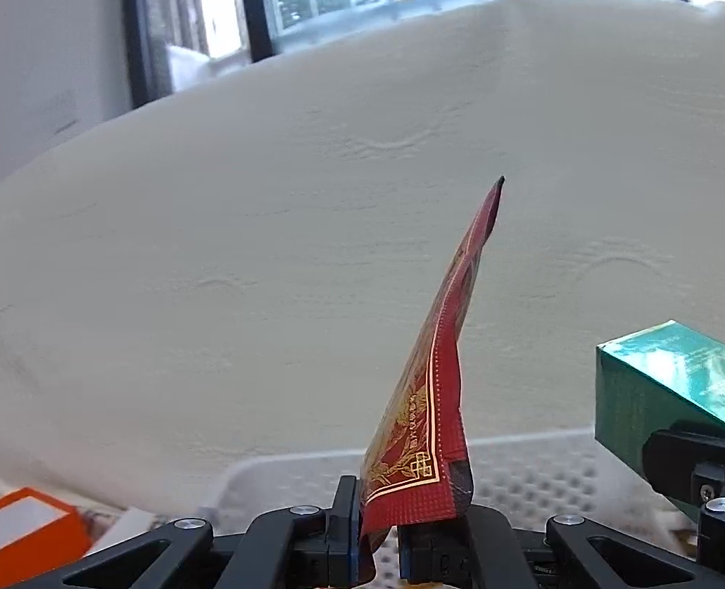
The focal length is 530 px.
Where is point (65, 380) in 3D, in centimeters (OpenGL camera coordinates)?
(-40.2, -10.5, -62.3)

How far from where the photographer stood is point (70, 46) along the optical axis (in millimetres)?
995

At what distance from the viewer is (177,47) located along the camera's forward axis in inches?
47.66

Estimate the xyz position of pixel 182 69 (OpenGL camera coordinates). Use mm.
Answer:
(-459, 591, -1214)

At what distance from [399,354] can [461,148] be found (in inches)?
7.58

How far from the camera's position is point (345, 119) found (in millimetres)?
484

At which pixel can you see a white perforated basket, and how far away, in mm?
(536, 481), 360 mm

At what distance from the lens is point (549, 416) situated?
427 mm

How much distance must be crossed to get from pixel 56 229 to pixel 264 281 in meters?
0.342

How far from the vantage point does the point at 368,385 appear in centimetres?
47.8

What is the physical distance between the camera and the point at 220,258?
528mm

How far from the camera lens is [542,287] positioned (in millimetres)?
427

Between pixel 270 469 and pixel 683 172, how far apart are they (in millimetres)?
419

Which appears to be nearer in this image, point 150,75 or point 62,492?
point 62,492

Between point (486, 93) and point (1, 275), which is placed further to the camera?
point (1, 275)

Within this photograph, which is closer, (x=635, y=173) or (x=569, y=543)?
(x=569, y=543)

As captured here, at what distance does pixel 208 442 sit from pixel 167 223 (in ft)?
0.804

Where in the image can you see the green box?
(711,401)

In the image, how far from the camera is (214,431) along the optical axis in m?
0.538
